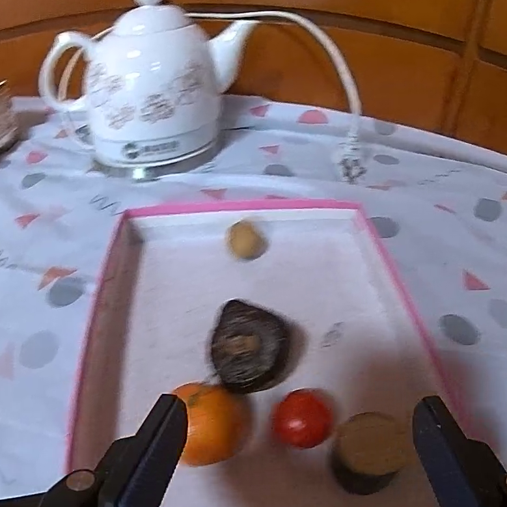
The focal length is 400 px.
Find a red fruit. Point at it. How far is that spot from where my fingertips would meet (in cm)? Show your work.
Where the fingertips would meet: at (297, 396), depth ≈ 13.1 cm
Red fruit: at (302, 417), depth ≈ 18.3 cm
Forward = object depth − fingertip depth = 18.3 − 13.1 = 5.2 cm
Right of the fingertips ≈ 0.2 cm
Down from the fingertips ≈ 2.5 cm
Straight-line distance = √(forward² + right² + down²) = √(5.2² + 0.2² + 2.5²) = 5.8 cm
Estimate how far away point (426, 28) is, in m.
0.389
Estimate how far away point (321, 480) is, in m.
0.183
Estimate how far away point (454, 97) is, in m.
0.450
